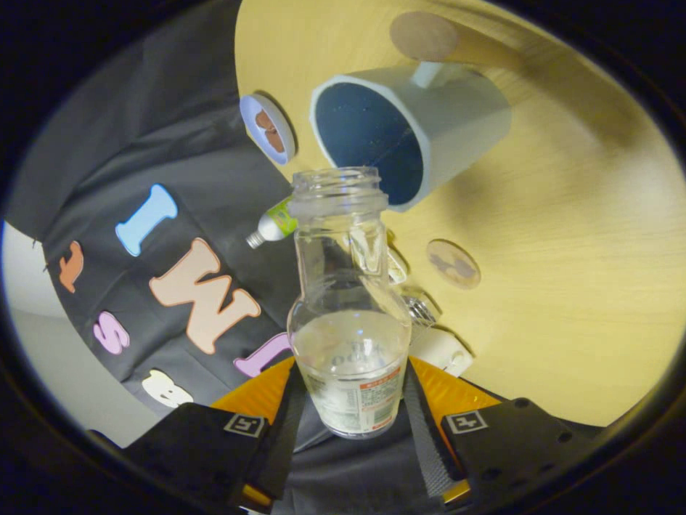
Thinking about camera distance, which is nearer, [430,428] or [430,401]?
[430,428]

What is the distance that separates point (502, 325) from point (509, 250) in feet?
0.553

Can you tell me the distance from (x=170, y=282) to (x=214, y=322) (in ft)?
0.747

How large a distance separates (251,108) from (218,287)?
0.603 meters

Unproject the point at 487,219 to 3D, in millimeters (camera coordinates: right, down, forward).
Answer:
(140, -44, 200)

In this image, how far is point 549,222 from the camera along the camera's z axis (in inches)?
5.51

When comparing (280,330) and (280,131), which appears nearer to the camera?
(280,131)

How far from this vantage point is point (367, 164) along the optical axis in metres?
0.153

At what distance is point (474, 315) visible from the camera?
335 mm

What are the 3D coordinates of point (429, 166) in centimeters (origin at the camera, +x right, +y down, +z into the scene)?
(3.8, -4.7, 9.4)

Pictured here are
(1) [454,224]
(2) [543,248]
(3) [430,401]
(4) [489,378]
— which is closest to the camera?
(3) [430,401]

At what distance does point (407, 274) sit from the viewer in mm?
411

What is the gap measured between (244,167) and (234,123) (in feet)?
0.762

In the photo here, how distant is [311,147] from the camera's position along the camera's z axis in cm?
37.4

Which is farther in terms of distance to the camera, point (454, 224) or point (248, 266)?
point (248, 266)

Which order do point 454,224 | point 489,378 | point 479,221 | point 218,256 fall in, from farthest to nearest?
point 218,256, point 489,378, point 454,224, point 479,221

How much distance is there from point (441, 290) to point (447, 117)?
32.8 cm

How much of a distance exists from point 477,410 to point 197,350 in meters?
0.900

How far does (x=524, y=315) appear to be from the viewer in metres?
0.234

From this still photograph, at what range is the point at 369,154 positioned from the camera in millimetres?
152

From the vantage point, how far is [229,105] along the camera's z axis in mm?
651

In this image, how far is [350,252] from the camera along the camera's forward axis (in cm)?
9.2

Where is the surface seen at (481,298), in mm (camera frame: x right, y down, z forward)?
(195, 66, 291)
